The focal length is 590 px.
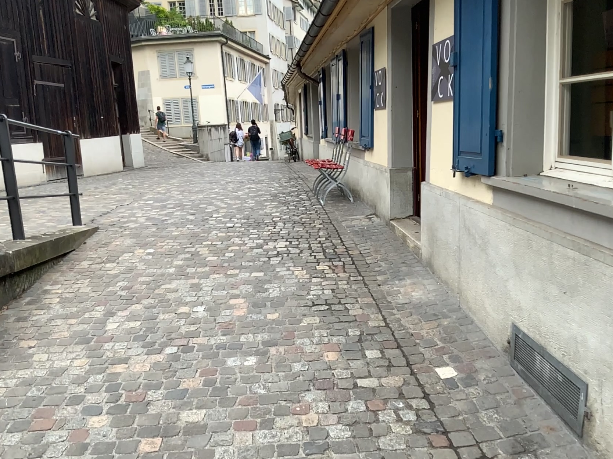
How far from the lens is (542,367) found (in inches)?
98.3

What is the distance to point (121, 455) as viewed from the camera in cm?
234

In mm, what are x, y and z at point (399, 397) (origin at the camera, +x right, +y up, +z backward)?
(430, -777, -2695)

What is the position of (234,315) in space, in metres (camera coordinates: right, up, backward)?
(-0.46, -0.55, -3.73)

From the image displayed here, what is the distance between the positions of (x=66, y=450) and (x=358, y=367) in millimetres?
1396

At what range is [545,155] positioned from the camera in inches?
117

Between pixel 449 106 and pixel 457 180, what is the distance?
51 cm

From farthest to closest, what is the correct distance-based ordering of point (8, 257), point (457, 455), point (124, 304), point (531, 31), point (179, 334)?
point (8, 257), point (124, 304), point (179, 334), point (531, 31), point (457, 455)

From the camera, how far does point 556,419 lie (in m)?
2.39

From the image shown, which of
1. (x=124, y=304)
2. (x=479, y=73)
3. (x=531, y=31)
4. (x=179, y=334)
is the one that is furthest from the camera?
(x=124, y=304)

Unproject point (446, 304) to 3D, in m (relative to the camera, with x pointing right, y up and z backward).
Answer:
(0.88, -0.47, -3.68)

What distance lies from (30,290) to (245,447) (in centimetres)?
267

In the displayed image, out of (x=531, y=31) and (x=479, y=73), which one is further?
(x=479, y=73)

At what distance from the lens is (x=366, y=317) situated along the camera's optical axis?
3.60 m

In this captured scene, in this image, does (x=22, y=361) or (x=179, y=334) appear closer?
(x=22, y=361)

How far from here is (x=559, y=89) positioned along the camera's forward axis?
2.91 metres

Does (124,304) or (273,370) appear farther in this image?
(124,304)

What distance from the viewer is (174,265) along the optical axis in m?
4.82

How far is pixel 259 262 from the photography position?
191 inches

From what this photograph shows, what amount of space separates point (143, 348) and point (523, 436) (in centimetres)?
204

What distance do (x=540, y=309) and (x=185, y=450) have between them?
1.60 m

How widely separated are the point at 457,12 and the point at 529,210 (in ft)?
4.53

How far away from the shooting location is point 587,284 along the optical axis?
213cm
